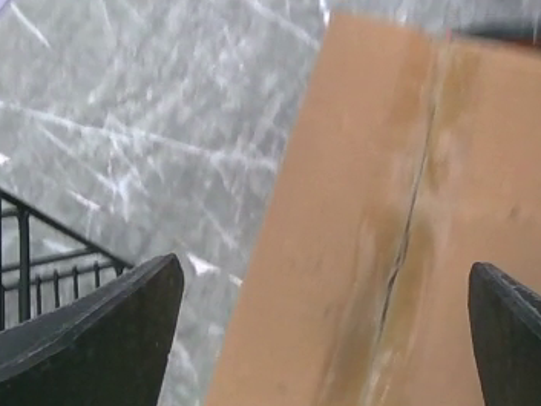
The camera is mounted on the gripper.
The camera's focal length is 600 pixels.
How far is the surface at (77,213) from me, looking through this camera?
Approx. 485 millimetres.
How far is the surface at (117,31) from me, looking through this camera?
Approx. 541 millimetres.
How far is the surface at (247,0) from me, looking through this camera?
Approx. 531 millimetres.
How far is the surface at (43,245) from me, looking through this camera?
Approx. 479 millimetres.
